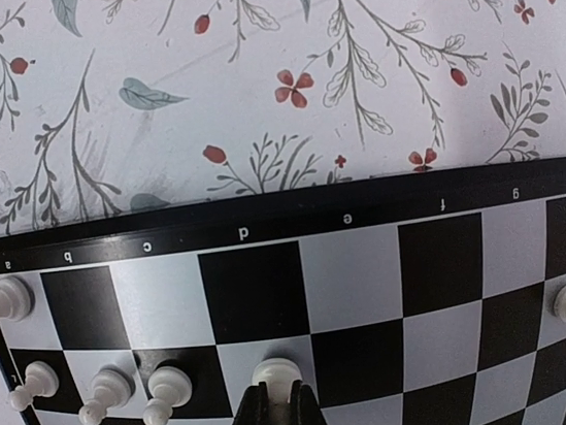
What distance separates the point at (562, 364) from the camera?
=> The point at (562, 364) is at a depth of 11.5cm.
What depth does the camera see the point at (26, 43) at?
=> The camera sees the point at (26, 43) at a depth of 11.2cm.
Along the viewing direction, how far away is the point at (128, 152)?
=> The point at (128, 152) sits 11.9cm from the camera.
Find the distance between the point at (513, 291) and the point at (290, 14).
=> The Euclidean distance from the point at (513, 291) to the point at (290, 14) measures 13.1cm.
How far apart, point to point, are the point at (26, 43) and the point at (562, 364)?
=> The 3D distance between the point at (26, 43) and the point at (562, 364) comes to 27.8cm.
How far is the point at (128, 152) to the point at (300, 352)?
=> The vector from the point at (128, 152) to the point at (300, 352) has a length of 9.3cm.
